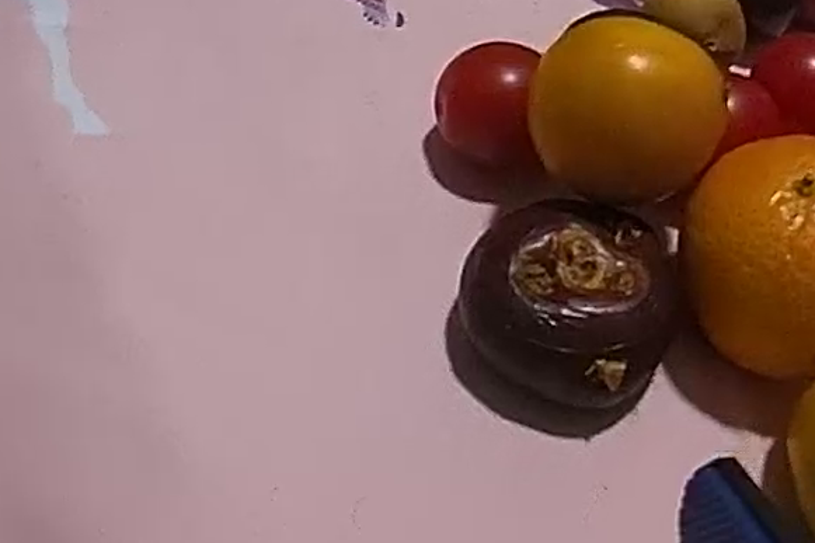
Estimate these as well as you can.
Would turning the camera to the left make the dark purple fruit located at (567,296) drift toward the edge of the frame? yes
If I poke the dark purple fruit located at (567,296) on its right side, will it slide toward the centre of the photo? yes
